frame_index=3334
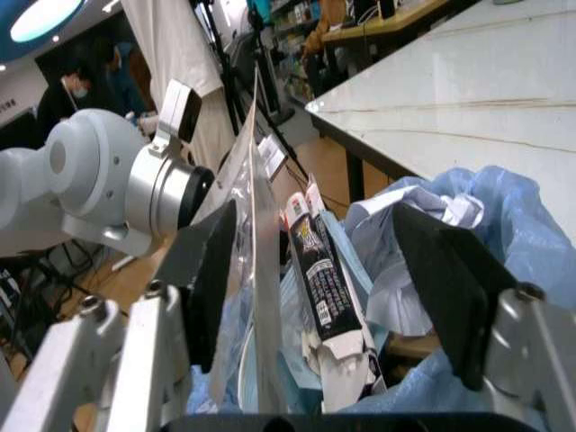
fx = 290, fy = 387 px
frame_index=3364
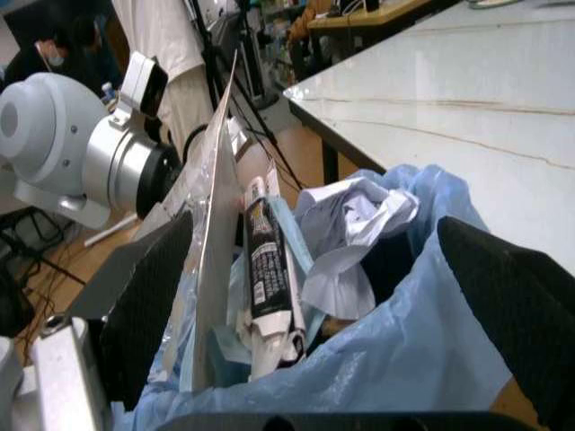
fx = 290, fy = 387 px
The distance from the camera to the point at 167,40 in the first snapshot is 109.4 cm.
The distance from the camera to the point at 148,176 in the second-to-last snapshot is 28.8 cm.
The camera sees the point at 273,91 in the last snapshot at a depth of 414.2 cm.
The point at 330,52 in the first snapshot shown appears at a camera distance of 220.3 cm.
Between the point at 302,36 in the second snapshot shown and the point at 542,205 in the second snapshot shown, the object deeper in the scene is the point at 302,36 in the second snapshot shown.
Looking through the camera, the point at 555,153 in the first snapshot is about 30.4 cm away.
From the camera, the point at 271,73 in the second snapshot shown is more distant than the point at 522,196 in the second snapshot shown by 408.5 cm.
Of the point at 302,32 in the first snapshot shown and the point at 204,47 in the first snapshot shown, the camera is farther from the point at 302,32 in the first snapshot shown.
